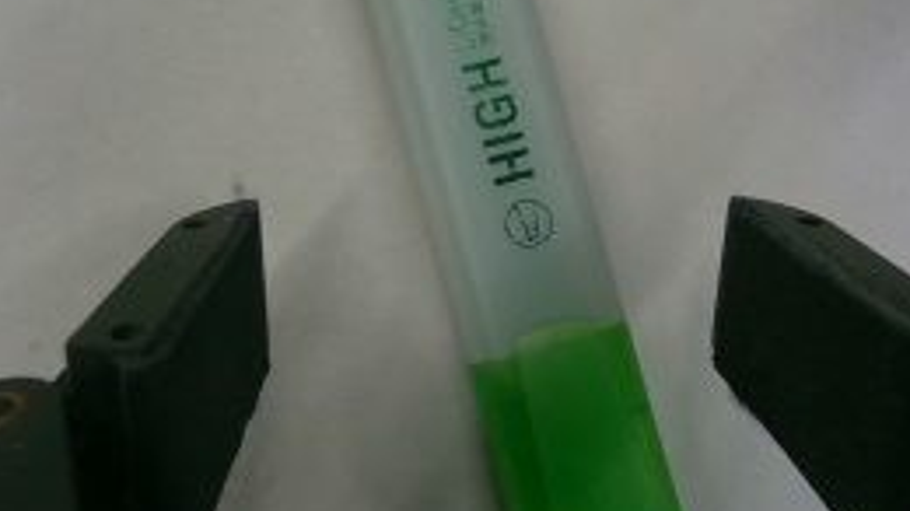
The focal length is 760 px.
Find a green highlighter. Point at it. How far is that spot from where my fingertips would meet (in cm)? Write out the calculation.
Where the fingertips would meet: pixel (498, 246), depth ~ 11.4 cm
Green highlighter: pixel (516, 250), depth ~ 10.9 cm
Forward = object depth - fingertip depth = 10.9 - 11.4 = -0.5 cm
Right of the fingertips ~ 0.2 cm
Down from the fingertips ~ 0.0 cm
Distance = sqrt(forward**2 + right**2 + down**2) = sqrt((-0.5)**2 + 0.2**2 + 0.0**2) = 0.5 cm
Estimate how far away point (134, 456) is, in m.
0.063
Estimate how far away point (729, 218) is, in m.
0.093
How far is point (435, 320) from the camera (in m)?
0.121
